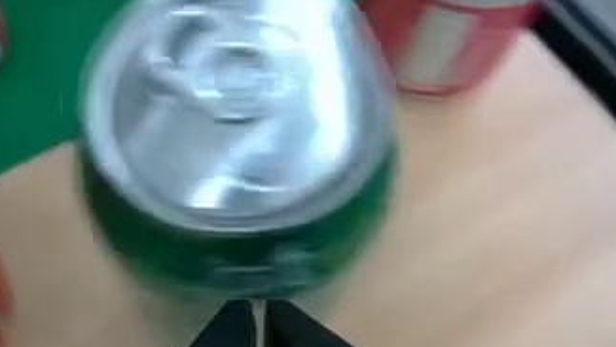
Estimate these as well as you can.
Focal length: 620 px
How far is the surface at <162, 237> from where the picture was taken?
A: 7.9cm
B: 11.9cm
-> B
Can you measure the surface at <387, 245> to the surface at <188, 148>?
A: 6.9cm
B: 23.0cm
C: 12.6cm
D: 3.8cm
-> C
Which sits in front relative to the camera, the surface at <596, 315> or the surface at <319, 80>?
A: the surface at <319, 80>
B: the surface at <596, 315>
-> A
